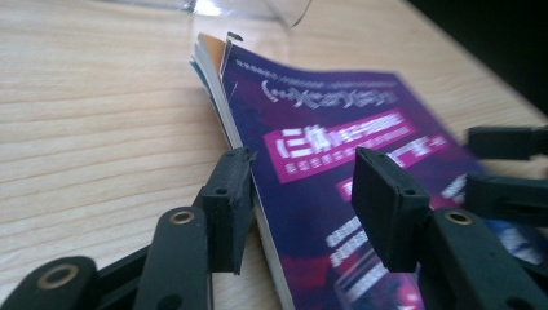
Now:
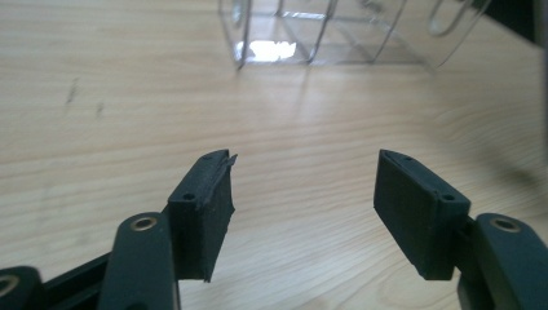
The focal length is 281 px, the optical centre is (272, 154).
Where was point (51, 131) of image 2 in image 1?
out of view
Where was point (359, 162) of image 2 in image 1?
[48, 184]
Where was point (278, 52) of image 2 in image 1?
out of view
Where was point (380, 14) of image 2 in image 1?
out of view
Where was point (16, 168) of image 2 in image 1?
out of view
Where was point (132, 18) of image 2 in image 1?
out of view
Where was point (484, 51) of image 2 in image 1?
[371, 17]
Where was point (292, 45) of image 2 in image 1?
out of view
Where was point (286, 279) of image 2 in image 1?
out of view
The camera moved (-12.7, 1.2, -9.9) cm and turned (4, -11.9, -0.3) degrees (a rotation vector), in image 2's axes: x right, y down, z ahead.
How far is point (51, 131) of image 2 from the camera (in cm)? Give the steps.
Match in image 1: out of view, so can't triangulate
Depth ~ 18.3 cm
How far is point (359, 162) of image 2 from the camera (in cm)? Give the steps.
Match in image 1: (48, 184)
Lens distortion: small
Corrected for the turn = (48, 184) rotated by (-4, 11.9, 0.3) degrees = (129, 198)
Shift in x = 129 - 359 = -230 px
Pixels from centre = 129 - 272 = -143 px
Depth = (focal length * move right - pixels from centre * move ahead) / shift = (281 * (-12.7) - (-143) * (-9.9)) / (-230) = (-3568.7 - 1415.7) / (-230) = -4984.4 / (-230) = 21.7 cm
